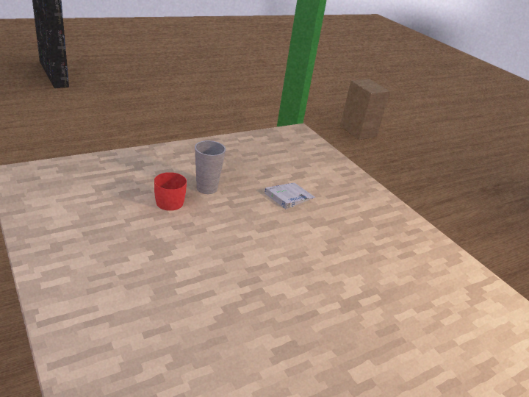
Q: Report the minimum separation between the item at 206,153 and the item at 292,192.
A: Approx. 0.109 m
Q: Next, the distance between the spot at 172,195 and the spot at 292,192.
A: Approx. 0.294 m
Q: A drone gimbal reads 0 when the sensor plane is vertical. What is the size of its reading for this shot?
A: Approx. 34°
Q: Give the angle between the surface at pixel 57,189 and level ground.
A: Approx. 0°
